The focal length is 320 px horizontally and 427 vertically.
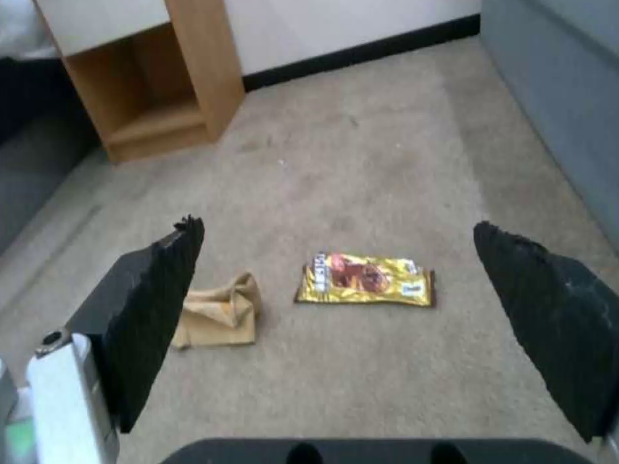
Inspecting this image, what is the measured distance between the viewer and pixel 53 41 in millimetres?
927

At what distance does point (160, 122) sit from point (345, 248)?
0.798 meters

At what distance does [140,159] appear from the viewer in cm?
107.4

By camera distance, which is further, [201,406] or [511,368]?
[201,406]

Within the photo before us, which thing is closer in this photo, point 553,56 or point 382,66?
point 553,56

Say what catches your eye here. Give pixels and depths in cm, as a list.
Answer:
- yellow-brown snack wrapper (364,279): 49.0 cm
- crumpled brown paper bag (220,312): 46.5 cm

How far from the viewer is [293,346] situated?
0.453 m

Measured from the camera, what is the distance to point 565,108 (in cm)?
48.6

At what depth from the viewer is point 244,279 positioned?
0.472 meters

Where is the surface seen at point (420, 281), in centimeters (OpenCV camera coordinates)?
(15.9, 5.3, 46.2)

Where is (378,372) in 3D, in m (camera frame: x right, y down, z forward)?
(0.086, 0.130, 0.398)

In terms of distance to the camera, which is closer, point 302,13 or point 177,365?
point 177,365

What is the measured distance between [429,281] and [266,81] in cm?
96.3

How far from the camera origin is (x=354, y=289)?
1.586 ft

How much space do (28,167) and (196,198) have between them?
632 millimetres

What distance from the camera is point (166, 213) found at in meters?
0.798

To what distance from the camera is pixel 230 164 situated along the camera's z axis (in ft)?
2.893

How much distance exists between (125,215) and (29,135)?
1.591 feet
